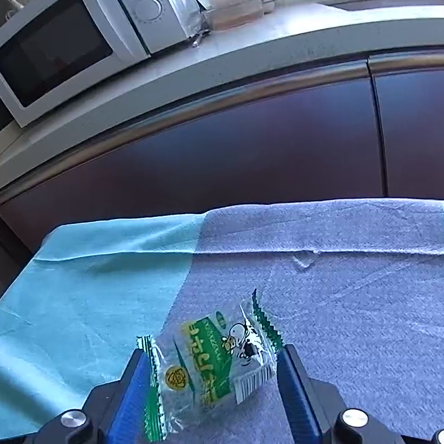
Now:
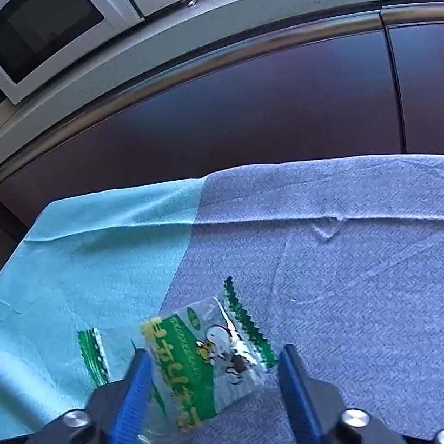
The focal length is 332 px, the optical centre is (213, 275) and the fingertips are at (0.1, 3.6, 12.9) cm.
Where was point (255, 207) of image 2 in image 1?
[246, 241]
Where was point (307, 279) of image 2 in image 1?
[287, 299]
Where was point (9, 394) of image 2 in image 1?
[22, 394]
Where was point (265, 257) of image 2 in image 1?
[254, 282]
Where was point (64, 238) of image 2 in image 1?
[75, 260]
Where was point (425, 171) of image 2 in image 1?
[389, 212]
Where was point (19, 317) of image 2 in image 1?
[30, 327]
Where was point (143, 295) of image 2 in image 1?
[149, 311]
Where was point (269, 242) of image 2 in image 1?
[257, 269]
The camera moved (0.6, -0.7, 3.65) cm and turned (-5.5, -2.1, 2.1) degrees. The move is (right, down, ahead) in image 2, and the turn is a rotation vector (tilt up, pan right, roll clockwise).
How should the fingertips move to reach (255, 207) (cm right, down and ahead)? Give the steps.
Same point in image 1: (246, 241)
Lens distortion: small
With the camera's turn undone = (246, 241) rotated by (5.5, 2.1, -2.1) degrees = (257, 207)
Disparity in x = 257 - 255 = 2 px, too small to triangulate
Depth: about 18.4 cm
Right of the camera = (x - centre x) * depth / focal length = (255 - 213) * 18.4 / 332 = 2.3 cm
Down from the camera = (y - centre y) * depth / focal length = (207 - 275) * 18.4 / 332 = -3.8 cm
Offset = (right, down, depth) - fingertips = (2.3, -3.8, 18.4) - (0.1, 3.6, 12.9) = (2.2, -7.4, 5.5) cm
Would the fingertips close on that exact spot? no
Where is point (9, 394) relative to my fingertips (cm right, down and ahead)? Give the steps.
Same point in image 1: (22, 394)
Lens distortion: too large to triangulate
Depth: about 18.9 cm
Right of the camera: about -14.3 cm
Down from the camera: about 8.4 cm
Offset = (right, down, depth) - fingertips = (-14.3, 8.4, 18.9) - (0.1, 3.6, 12.9) = (-14.4, 4.8, 6.0) cm
Would the fingertips close on that exact spot? no
